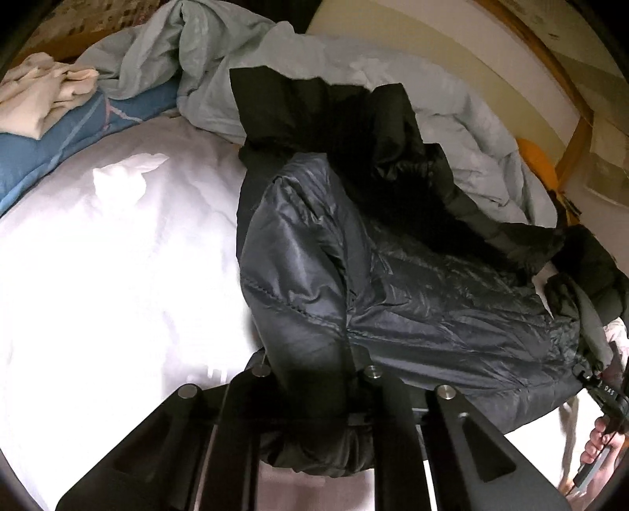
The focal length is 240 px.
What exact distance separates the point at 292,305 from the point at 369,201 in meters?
0.207

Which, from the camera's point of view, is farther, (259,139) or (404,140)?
(259,139)

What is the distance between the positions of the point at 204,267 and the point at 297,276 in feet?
0.308

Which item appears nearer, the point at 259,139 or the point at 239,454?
the point at 239,454

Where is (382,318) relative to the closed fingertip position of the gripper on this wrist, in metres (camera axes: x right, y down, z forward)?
(0.052, 0.008, 0.043)

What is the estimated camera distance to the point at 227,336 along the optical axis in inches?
5.18

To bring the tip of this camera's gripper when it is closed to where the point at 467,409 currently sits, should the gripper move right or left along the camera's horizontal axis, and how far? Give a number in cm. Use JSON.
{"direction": "right", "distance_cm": 4.9}

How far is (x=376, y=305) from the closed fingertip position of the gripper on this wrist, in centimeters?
6.9

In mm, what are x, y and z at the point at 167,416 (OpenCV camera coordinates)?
(-44, 47, 52)

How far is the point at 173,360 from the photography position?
0.113 meters

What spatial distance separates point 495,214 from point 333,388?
0.553m

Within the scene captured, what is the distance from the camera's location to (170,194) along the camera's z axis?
0.686 feet

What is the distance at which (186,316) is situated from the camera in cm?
13.3

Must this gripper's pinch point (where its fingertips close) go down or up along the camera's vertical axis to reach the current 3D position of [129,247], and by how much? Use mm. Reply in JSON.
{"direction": "up", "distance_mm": 47}

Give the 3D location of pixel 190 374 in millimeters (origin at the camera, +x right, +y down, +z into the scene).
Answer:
(-67, 62, 110)

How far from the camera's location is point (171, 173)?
0.235 m

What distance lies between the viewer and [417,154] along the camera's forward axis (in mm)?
210

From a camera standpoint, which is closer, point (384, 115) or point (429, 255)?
point (384, 115)

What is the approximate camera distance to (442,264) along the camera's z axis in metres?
0.264

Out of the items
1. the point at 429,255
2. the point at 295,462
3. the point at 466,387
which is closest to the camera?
the point at 295,462

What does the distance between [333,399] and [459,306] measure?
20.0cm

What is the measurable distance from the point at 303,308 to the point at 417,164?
191 millimetres

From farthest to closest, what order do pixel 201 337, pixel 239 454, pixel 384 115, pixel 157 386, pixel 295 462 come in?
pixel 384 115 → pixel 201 337 → pixel 157 386 → pixel 295 462 → pixel 239 454

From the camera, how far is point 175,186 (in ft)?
0.721

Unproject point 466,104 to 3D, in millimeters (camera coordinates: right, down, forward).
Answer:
(385, -397, 417)

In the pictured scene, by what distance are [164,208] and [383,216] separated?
237 millimetres

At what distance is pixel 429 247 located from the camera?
0.283 metres
